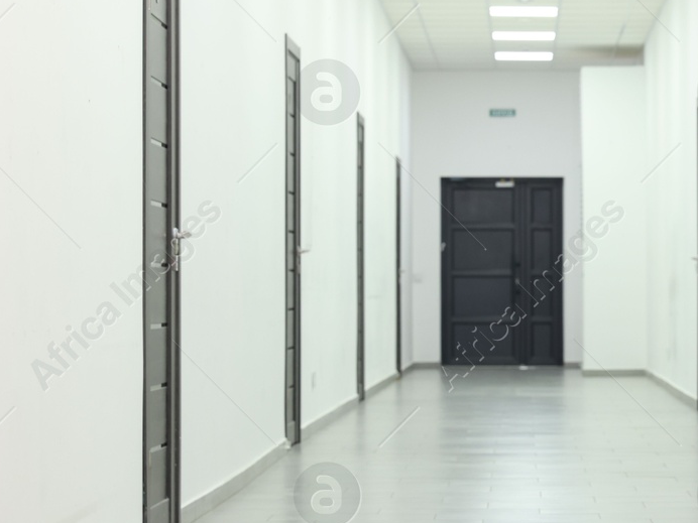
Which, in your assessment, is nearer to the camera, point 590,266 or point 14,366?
point 14,366

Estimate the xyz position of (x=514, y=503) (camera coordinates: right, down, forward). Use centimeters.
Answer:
(77, 114, 539)

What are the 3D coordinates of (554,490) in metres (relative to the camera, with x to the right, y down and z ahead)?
(1.02, 1.15, 5.72)

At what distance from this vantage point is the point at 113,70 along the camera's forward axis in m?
4.39

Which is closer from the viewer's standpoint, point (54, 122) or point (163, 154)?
point (54, 122)

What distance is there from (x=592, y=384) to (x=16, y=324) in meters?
9.84

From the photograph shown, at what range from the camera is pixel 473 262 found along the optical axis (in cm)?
1544

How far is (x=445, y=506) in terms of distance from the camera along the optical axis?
536 cm

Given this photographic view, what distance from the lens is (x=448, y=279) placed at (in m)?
15.4

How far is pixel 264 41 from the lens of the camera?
690 cm

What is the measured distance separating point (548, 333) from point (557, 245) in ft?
3.94

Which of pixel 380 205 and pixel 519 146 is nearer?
pixel 380 205

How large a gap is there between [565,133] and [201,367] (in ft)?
34.6

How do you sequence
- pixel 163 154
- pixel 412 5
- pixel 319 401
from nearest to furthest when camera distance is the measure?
pixel 163 154, pixel 319 401, pixel 412 5

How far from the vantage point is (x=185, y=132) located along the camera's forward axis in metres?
5.28

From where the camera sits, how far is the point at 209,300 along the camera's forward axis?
5.57 meters

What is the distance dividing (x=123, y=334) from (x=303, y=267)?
3.59 m

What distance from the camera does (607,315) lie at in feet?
44.9

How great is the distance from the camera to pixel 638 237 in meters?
13.7

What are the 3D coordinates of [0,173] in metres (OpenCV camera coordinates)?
(-0.94, -0.24, 3.39)

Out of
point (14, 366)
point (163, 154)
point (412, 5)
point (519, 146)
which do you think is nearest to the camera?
point (14, 366)

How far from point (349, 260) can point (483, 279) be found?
5.57 m

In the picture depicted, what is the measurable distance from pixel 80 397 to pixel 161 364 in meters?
1.02
